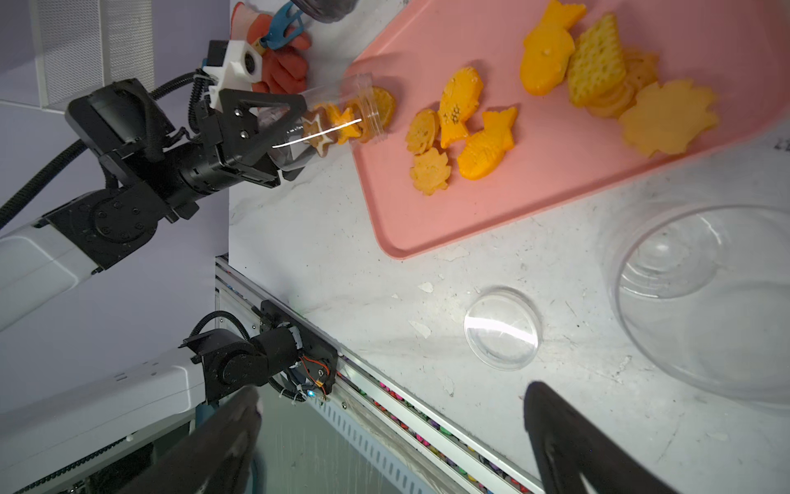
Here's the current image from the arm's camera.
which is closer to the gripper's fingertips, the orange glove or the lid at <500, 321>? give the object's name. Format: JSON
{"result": "lid"}
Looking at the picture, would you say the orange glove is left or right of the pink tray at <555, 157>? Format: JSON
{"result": "left"}
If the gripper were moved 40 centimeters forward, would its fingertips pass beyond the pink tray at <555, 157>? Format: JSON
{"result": true}
